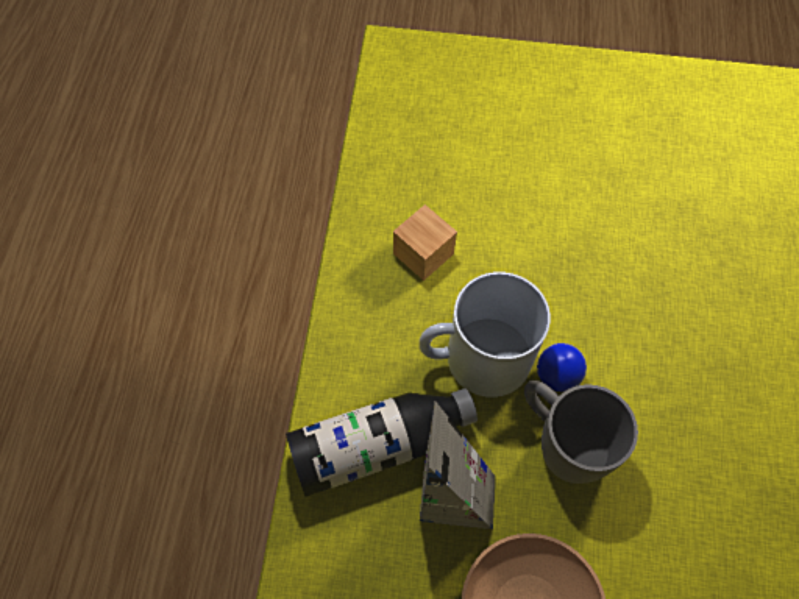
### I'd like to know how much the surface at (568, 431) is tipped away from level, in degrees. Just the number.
0

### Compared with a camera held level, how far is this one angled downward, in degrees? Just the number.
64

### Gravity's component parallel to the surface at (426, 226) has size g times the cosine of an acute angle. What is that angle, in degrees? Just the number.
90

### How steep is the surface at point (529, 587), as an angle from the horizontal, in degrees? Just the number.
0

